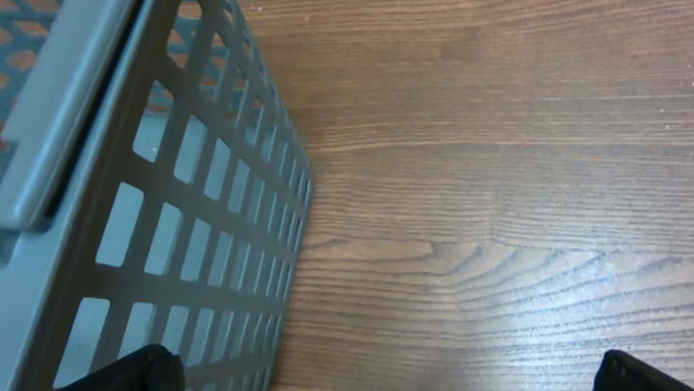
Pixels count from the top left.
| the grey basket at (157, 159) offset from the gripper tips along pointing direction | 0.064 m. |
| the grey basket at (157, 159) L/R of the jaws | Left. |
